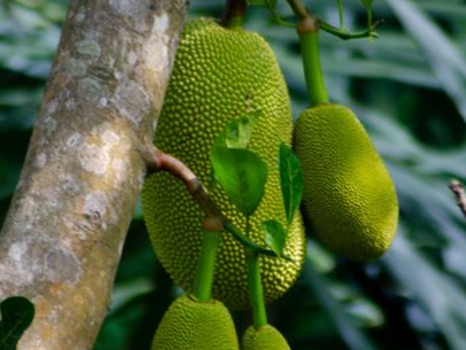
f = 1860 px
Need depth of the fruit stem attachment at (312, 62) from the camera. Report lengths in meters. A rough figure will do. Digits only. 2.18
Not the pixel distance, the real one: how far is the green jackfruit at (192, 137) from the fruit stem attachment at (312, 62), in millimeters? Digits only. 188
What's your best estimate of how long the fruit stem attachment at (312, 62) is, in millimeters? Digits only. 100
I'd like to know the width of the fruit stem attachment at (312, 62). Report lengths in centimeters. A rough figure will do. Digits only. 2
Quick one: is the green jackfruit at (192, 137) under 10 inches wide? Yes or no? Yes.
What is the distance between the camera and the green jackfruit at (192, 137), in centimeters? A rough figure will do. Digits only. 210
